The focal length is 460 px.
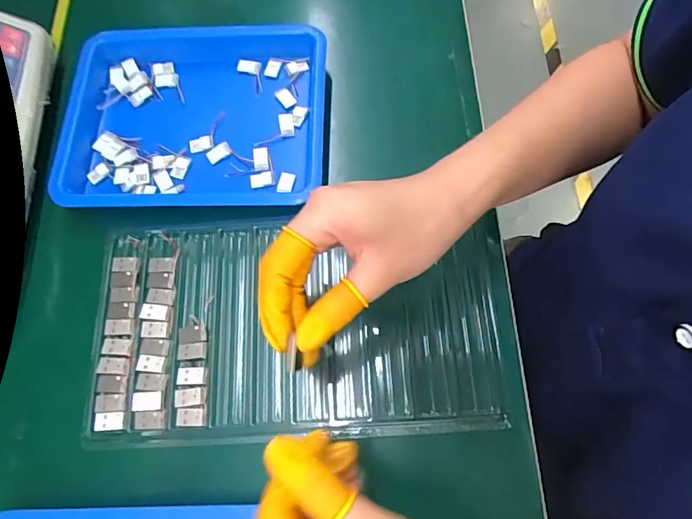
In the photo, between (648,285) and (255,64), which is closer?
(648,285)

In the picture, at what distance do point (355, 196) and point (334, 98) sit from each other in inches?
8.17

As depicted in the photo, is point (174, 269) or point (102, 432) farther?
point (174, 269)

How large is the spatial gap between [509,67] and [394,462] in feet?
5.241

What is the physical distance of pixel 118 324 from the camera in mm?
338

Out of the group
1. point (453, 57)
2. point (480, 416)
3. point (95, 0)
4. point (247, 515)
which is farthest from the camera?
point (95, 0)

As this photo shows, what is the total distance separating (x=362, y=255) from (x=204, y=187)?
198 millimetres

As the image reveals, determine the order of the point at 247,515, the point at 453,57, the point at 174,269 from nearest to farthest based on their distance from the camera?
the point at 247,515, the point at 174,269, the point at 453,57

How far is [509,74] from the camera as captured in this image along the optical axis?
1.593 m

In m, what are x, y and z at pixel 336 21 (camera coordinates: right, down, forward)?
(-0.009, -0.221, 0.422)

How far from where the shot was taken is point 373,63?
411 mm

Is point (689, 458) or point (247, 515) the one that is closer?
point (689, 458)

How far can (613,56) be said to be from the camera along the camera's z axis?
1.040 ft

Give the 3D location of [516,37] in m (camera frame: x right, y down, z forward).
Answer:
(0.584, -0.760, 1.556)

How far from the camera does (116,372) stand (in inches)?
12.82

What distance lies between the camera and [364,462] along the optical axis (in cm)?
31.7

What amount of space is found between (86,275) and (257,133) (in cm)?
17.8

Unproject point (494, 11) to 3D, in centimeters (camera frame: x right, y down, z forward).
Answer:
(49.5, -82.7, 151.7)

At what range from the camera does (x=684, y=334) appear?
0.613ft

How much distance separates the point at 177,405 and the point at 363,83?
30.3cm

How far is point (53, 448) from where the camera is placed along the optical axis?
0.320 meters

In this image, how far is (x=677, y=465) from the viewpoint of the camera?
0.638ft
